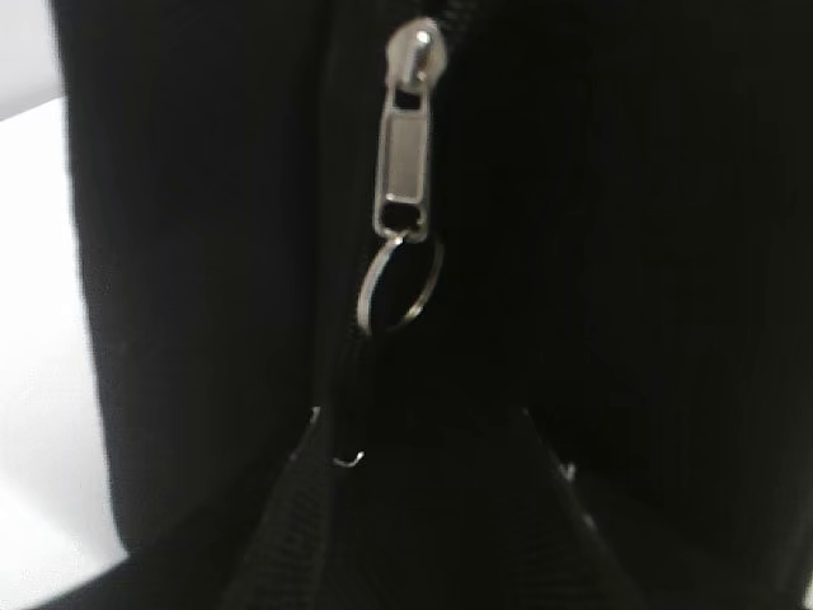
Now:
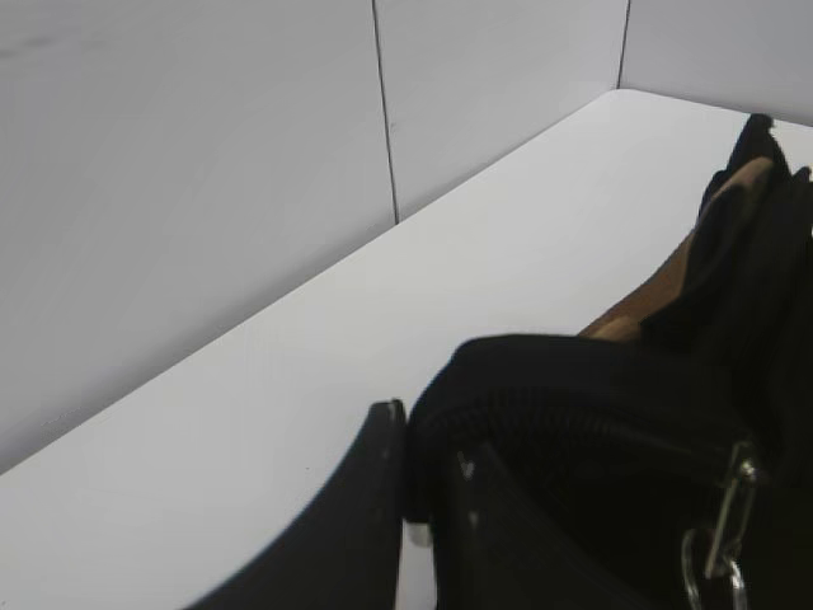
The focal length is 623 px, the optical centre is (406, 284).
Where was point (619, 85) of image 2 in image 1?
out of view
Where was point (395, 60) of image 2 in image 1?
out of view
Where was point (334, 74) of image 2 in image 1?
out of view
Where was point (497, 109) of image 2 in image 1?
out of view
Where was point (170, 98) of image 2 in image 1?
out of view
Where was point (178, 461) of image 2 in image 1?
out of view
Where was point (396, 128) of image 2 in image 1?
out of view
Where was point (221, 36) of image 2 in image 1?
out of view
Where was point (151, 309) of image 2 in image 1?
out of view
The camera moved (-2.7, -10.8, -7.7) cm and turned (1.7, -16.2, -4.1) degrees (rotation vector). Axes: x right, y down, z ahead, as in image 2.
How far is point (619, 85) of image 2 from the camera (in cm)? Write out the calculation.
Same point in image 1: out of view, so can't triangulate
Depth by eye ~ 88.2 cm
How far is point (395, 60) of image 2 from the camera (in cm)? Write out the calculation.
Same point in image 1: out of view, so can't triangulate
Depth by eye ~ 55.1 cm
